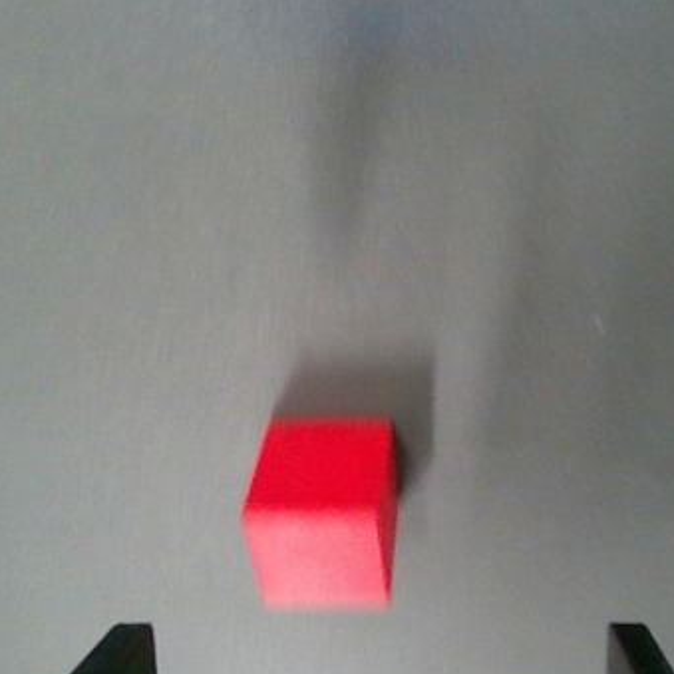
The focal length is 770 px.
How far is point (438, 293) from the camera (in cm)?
19.3
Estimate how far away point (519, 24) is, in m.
0.159
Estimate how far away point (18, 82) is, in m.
0.171
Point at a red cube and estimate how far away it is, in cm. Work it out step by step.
Pixel: (321, 513)
Endpoints: (321, 418), (321, 609)
Size in pixels = 609 - 418 = 191 px
Physical size ≈ 5.1 cm
Distance from the camera = focal length · physical size / size in pixels = 770 · 5.1 / 191 = 20.6 cm
